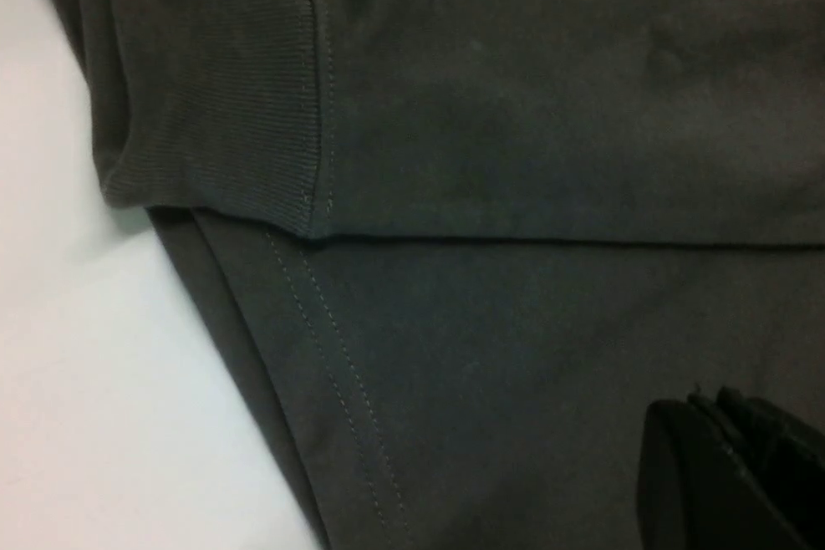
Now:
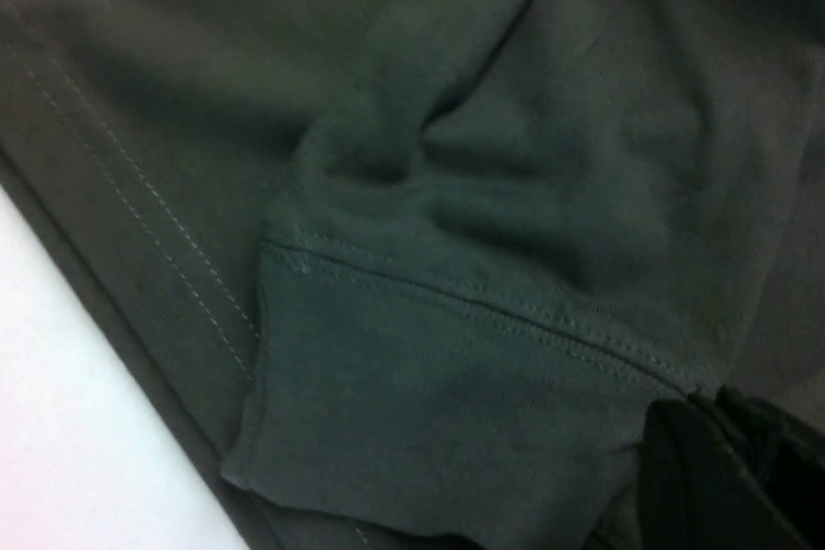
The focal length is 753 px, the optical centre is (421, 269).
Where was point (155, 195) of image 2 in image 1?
out of view
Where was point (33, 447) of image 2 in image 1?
out of view
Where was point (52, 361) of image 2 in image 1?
out of view
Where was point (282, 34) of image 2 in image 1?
out of view
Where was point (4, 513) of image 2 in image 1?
out of view
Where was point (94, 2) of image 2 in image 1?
out of view
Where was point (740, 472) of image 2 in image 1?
on the gripper
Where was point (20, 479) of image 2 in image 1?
out of view
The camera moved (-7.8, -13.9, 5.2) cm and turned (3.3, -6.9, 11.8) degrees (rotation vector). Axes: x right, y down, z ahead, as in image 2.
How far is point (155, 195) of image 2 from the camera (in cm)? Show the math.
Match in image 1: out of view, so can't triangulate
Depth by eye ≈ 17.3 cm
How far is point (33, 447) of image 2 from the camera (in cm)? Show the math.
Match in image 1: out of view, so can't triangulate
Depth by eye ≈ 16.6 cm
